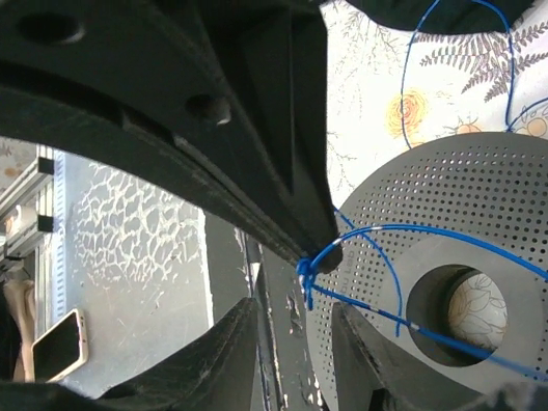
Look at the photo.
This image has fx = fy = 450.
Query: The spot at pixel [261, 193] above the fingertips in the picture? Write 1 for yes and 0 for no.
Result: 1
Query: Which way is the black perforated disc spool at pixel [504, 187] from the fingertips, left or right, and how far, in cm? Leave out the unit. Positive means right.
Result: 10.8
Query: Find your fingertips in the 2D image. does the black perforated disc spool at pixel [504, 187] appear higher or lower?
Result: higher
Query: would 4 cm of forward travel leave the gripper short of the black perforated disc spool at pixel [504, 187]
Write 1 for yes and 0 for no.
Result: 1
